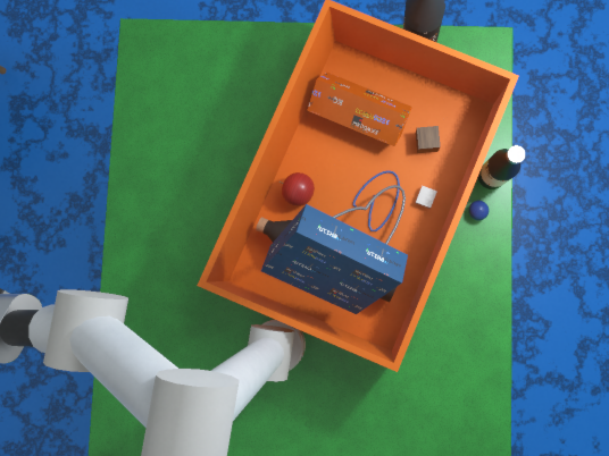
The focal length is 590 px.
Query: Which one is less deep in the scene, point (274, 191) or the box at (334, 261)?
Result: The box at (334, 261).
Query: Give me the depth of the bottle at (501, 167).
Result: 1.06 m.
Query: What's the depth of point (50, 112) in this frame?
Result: 2.39 m.
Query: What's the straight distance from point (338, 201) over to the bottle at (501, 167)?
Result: 0.36 m.
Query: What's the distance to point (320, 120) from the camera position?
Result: 1.28 m.
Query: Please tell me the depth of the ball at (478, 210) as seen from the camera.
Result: 1.18 m.
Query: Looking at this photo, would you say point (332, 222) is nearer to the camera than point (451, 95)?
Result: Yes.
